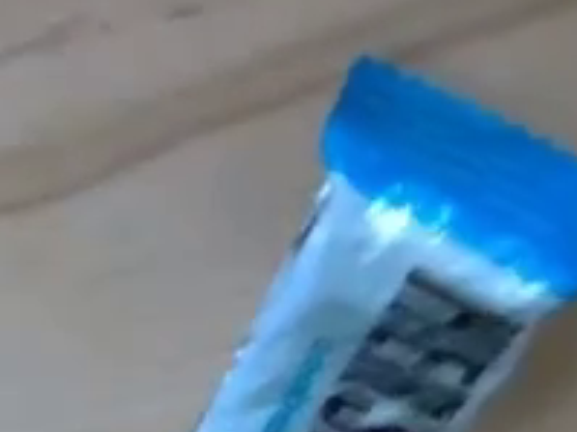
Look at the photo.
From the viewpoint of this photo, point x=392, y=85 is 10.8 centimetres away.
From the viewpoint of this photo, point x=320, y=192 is 11.8 centimetres away.
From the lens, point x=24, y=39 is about 12.3 centimetres away.
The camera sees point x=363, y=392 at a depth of 11.0 centimetres.
